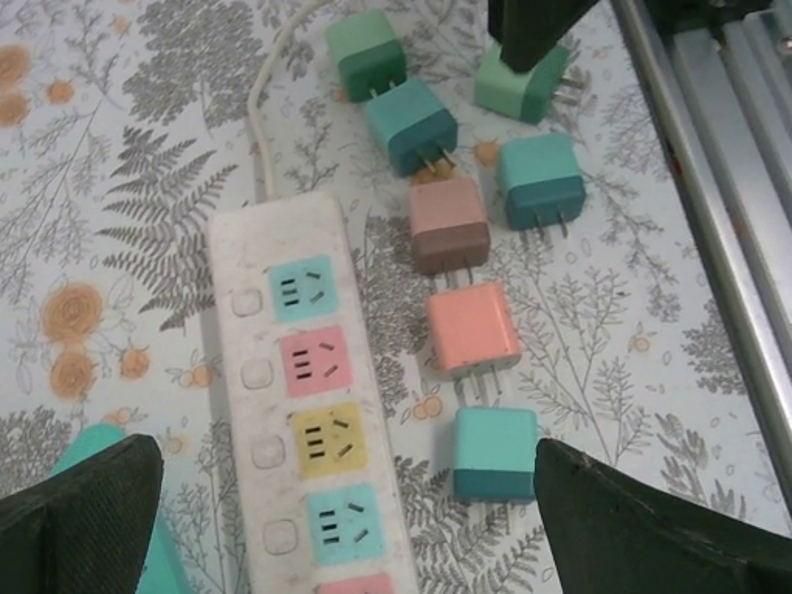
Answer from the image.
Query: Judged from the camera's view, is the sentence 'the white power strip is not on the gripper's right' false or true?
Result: true
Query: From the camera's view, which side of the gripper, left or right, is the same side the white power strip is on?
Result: left
